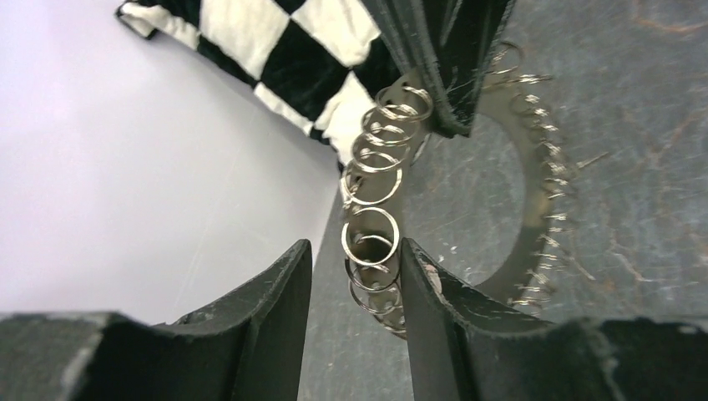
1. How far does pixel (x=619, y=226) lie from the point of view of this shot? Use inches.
Its depth is about 14.2 in.
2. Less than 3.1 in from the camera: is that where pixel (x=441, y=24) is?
no
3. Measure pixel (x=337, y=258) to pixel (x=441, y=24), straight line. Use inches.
About 24.5 in, straight-line.
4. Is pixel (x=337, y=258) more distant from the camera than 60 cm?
yes
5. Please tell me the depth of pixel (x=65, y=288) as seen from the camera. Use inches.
Approximately 22.2 in.
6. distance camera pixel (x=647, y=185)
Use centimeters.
That's 35.7 cm.
